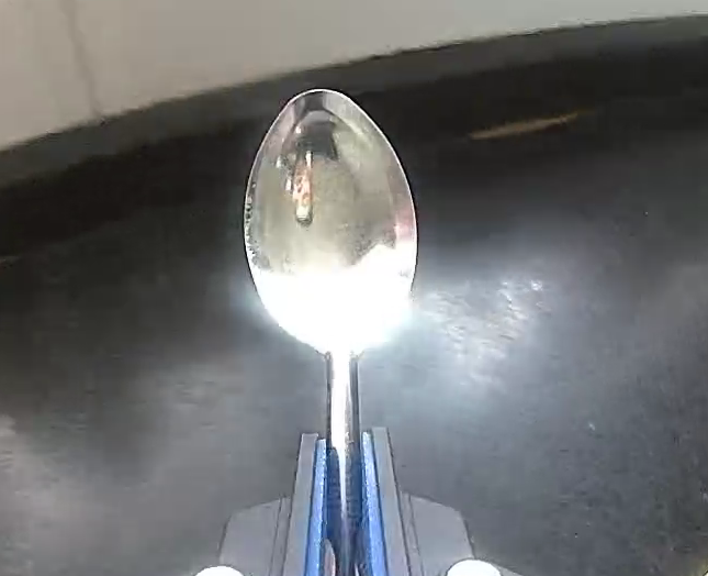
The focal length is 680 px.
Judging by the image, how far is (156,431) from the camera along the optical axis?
0.681 feet

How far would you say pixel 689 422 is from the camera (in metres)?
0.22

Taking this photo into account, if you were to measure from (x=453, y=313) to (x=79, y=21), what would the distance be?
0.16m

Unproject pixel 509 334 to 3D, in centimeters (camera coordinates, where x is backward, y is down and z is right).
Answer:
(-23.5, 1.7, 5.5)

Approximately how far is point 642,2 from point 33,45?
0.26 m

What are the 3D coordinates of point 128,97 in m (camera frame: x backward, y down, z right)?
(-0.221, -0.067, -0.078)

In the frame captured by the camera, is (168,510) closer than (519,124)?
Yes

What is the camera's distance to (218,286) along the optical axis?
0.779 ft

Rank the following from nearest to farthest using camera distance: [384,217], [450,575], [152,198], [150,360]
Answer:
[450,575] < [384,217] < [150,360] < [152,198]

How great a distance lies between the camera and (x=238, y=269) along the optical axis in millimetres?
242

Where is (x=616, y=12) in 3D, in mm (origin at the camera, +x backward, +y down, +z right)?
(-271, -124, 119)

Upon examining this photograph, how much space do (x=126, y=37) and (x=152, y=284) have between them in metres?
0.09

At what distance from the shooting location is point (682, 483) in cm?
20.9

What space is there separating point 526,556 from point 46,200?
0.20m

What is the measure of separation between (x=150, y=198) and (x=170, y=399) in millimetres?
79

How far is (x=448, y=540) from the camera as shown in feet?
0.30

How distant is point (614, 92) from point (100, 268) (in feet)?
0.79

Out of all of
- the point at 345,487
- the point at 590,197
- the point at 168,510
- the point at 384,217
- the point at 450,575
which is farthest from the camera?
the point at 590,197

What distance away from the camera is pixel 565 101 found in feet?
0.95

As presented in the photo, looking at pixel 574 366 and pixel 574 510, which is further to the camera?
pixel 574 366

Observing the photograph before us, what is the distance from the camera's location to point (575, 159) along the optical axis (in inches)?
11.07

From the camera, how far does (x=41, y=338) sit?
22.1 cm

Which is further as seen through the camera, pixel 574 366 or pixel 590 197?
pixel 590 197
